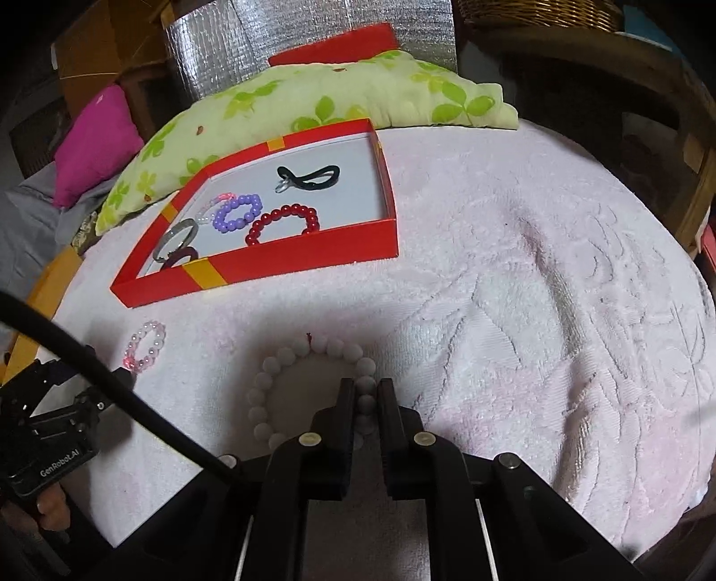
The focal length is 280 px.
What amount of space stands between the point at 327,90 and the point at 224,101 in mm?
206

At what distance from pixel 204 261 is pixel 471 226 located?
19.8 centimetres

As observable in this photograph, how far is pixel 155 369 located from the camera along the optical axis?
0.510ft

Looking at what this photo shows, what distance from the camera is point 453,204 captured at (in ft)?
0.697

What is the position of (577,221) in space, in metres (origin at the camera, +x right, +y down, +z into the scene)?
(0.197, -0.086, 0.185)

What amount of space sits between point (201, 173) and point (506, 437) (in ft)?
1.571

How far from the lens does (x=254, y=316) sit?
0.166 m

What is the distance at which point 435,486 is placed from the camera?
5.7 cm

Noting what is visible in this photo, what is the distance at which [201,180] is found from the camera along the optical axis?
33.3 centimetres

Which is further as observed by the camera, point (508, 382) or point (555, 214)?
point (555, 214)

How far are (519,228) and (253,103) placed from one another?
0.437 meters

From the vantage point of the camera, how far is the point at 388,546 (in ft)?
0.281

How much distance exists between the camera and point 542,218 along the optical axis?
0.624 ft

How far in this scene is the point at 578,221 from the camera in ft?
0.608

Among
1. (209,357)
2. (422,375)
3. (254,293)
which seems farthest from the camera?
(254,293)

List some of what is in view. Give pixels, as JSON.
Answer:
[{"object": "white bead bracelet", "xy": [286, 357]}]

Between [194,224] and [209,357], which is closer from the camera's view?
[209,357]

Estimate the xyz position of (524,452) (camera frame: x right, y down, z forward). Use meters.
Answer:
(0.074, 0.063, 0.098)
